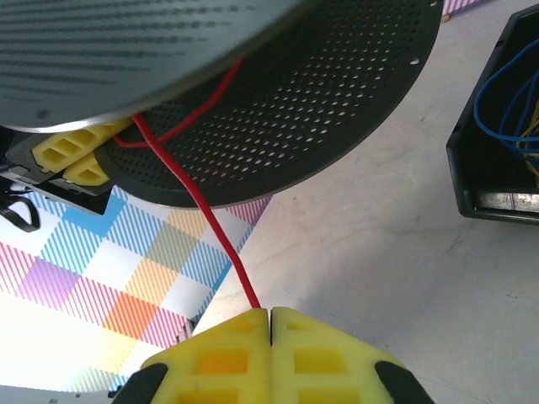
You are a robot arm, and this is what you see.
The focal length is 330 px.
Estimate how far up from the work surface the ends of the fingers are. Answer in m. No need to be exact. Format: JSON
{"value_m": 0.23}

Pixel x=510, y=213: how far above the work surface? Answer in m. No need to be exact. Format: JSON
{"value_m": 0.03}

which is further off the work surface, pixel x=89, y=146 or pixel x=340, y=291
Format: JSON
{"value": "pixel x=89, y=146"}

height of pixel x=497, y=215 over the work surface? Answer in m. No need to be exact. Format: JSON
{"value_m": 0.03}

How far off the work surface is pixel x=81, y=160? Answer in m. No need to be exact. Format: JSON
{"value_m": 0.31}

